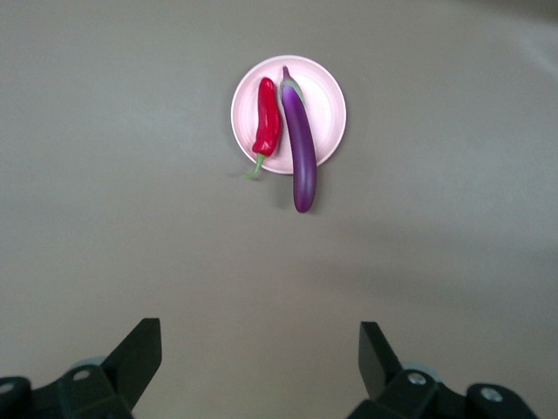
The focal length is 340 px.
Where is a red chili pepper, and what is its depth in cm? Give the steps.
Position in the image: (268, 134)
Edges: (261, 166), (274, 84)
Span in the image = √((274 - 261)² + (166 - 84)²) = 83 px
Actual span ≈ 14.1 cm
Distance from the camera = focal length · actual span / span in the image = 340 · 14.1 / 83 = 57.8 cm
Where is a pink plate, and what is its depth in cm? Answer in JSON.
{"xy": [324, 102], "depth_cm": 59.2}
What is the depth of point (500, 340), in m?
0.644
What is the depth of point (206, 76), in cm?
60.1
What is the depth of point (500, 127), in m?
0.599
